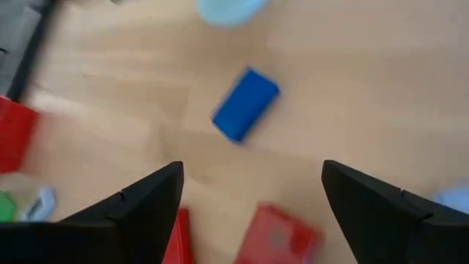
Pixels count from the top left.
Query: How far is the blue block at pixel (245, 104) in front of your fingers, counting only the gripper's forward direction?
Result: 10.9 cm
